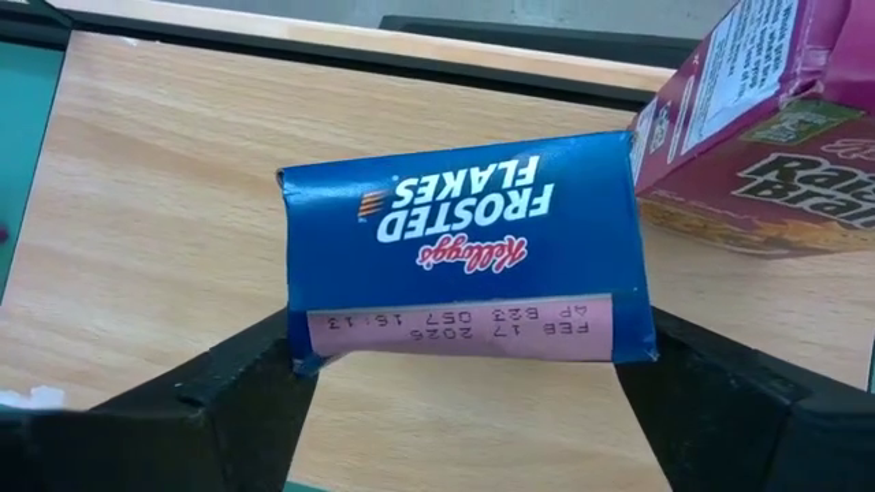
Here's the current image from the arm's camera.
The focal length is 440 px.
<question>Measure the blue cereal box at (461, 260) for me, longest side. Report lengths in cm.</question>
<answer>Somewhere around 6 centimetres.</answer>
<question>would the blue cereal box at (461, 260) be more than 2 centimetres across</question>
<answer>Yep</answer>
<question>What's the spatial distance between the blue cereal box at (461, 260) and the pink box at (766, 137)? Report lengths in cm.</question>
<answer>Around 8 centimetres.</answer>
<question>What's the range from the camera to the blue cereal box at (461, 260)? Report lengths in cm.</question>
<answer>The depth is 7 centimetres.</answer>
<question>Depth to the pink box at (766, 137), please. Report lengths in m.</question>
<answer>Around 0.09 metres.</answer>
